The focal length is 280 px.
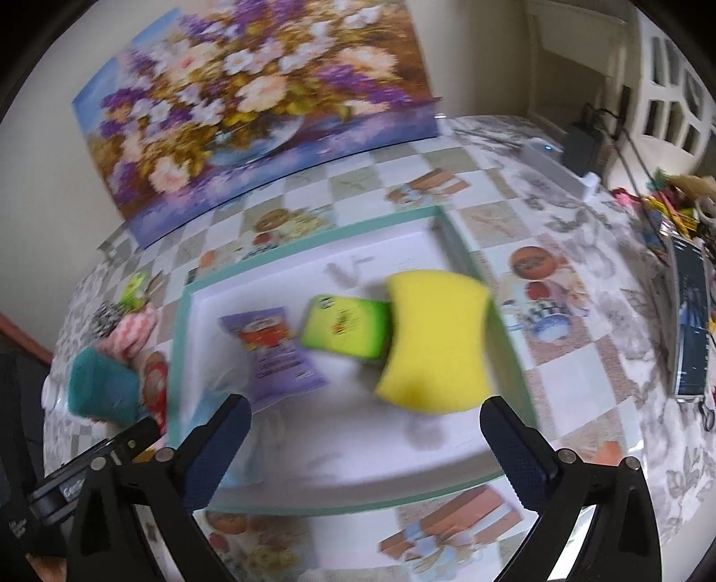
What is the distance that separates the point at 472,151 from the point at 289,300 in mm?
317

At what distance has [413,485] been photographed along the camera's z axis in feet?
0.541

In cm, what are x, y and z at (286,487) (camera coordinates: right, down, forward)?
(-6.0, 13.5, 17.9)

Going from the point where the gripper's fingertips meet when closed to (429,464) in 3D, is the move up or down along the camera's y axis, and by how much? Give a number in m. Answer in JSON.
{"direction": "down", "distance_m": 0.068}

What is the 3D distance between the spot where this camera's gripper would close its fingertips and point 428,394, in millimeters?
53

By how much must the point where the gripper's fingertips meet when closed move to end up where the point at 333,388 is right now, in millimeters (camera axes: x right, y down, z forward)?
(-24, 21, 81)

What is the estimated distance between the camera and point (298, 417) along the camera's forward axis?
20.4 centimetres

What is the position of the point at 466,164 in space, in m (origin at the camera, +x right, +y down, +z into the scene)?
(0.136, -0.199, 0.306)

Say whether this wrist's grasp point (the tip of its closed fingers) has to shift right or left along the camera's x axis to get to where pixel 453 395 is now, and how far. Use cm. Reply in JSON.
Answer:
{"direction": "right", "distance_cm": 5.5}

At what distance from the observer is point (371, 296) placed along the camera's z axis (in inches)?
9.54

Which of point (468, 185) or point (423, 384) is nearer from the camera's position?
point (423, 384)

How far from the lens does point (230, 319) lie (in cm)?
22.0

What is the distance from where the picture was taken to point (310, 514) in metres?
0.144

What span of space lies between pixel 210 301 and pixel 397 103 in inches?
14.76

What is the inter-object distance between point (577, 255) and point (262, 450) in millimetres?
351

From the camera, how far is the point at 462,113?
1.275ft

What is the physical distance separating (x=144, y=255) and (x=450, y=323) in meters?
0.547

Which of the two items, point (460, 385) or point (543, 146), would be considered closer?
point (460, 385)

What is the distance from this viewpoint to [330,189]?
332 mm

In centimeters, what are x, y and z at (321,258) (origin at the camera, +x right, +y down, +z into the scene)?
(-4.2, -5.7, 27.5)

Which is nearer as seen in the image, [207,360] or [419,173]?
[207,360]

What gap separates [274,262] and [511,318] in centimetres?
23.1

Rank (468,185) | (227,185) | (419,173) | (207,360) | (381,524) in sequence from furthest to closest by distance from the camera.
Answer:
(227,185) > (419,173) > (468,185) > (207,360) > (381,524)

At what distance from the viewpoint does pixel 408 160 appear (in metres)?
0.331

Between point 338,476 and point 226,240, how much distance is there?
321 mm

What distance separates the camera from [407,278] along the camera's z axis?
0.618 feet

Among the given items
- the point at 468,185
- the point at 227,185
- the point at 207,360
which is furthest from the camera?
the point at 227,185
